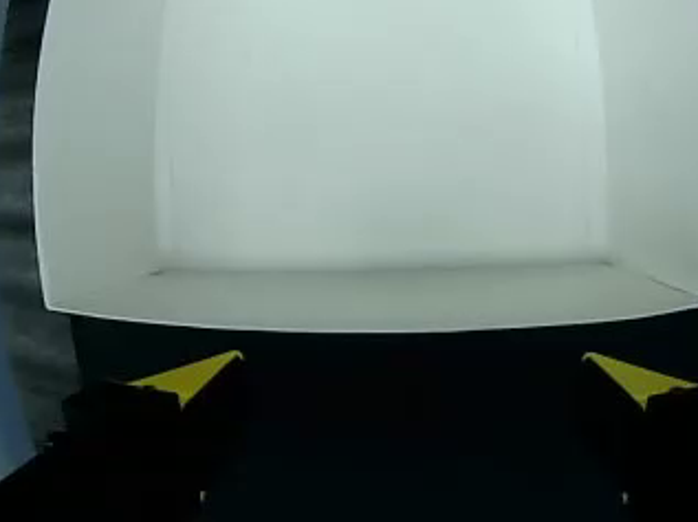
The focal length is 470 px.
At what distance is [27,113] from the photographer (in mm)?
381

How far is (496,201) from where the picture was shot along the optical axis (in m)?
0.331

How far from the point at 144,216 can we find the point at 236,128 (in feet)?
0.344

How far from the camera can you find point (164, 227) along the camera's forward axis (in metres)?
0.371

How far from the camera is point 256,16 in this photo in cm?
33.2

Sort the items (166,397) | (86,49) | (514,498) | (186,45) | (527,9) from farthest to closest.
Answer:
(514,498)
(186,45)
(527,9)
(86,49)
(166,397)

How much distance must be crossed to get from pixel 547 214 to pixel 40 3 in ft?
1.776

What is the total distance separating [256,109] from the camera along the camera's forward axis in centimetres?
34.4

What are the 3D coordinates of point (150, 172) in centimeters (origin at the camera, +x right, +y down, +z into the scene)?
(-16.7, -6.7, 35.9)

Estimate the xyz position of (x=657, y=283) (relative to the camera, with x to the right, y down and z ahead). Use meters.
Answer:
(0.187, 0.020, 0.241)

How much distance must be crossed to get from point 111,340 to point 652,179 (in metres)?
0.463

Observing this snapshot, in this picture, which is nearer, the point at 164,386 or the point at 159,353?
the point at 164,386

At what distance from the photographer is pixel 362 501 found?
39.0cm

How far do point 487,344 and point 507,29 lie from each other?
247mm

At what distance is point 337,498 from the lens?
392mm

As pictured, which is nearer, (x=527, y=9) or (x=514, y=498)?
(x=527, y=9)

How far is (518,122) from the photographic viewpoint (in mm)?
319

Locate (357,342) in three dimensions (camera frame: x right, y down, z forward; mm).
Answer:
(6, 64, 364)

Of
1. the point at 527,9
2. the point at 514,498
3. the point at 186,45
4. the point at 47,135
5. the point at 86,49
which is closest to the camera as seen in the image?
the point at 47,135

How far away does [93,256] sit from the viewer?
0.288 meters

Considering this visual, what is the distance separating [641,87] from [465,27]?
14.1 centimetres

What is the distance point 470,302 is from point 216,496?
0.337m

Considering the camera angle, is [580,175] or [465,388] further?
[465,388]
